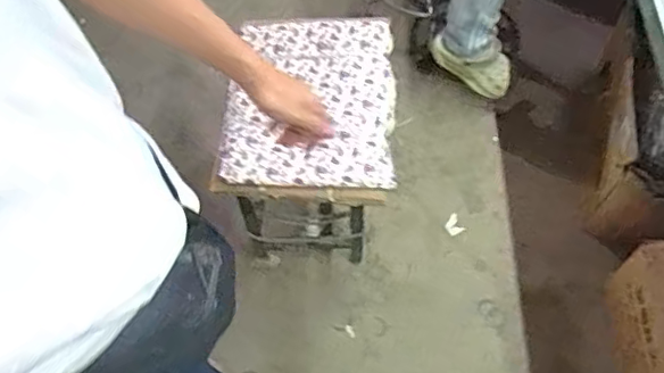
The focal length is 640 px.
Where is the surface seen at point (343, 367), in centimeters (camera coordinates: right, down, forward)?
(2.8, 42.9, 150.6)

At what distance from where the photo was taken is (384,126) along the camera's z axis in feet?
4.05

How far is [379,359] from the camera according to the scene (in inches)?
59.17

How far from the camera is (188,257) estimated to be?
26.20 inches

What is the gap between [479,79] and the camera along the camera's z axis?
168.9 centimetres

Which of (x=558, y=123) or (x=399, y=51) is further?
(x=399, y=51)

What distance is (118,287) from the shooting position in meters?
0.51

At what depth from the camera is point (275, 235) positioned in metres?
1.45

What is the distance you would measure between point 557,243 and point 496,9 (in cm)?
61.1

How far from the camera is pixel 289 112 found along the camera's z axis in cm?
72.3

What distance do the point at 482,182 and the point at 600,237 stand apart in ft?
1.06

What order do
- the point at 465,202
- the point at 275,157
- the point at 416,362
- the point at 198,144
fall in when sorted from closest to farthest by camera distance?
1. the point at 275,157
2. the point at 416,362
3. the point at 465,202
4. the point at 198,144

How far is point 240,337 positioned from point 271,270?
0.18 metres

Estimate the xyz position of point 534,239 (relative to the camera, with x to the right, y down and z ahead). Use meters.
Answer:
(0.531, 0.138, 1.663)

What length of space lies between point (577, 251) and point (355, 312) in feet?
1.86

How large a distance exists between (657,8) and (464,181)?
28.52 inches

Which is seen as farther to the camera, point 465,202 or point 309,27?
point 465,202

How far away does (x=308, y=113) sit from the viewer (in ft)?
2.44

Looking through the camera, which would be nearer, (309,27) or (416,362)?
(309,27)

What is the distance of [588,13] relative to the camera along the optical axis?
1.87 m

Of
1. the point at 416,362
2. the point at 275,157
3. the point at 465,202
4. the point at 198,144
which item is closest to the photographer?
the point at 275,157

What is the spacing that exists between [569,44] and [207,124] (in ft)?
3.69

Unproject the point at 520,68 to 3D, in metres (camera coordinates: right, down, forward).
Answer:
(0.531, -0.332, 1.794)
